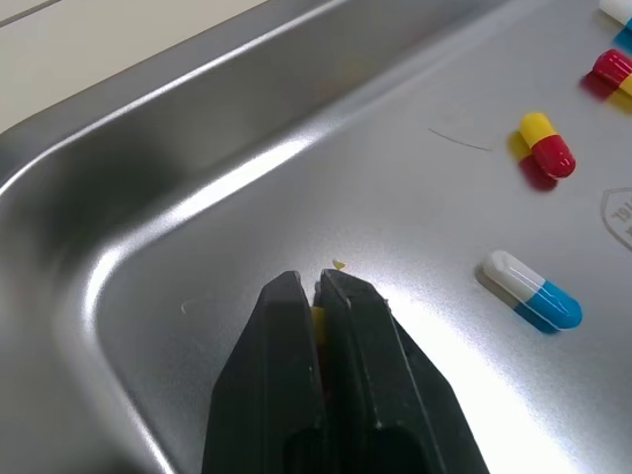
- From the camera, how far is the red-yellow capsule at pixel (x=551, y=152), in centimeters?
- About 12.0 cm from the camera.
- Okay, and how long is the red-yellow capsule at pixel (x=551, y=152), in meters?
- 0.021 m or so.
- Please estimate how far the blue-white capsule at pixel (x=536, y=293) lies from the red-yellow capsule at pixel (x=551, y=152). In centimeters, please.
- Just about 4.2 cm.
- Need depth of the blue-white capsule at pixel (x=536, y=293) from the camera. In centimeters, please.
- 10.2 cm or so.
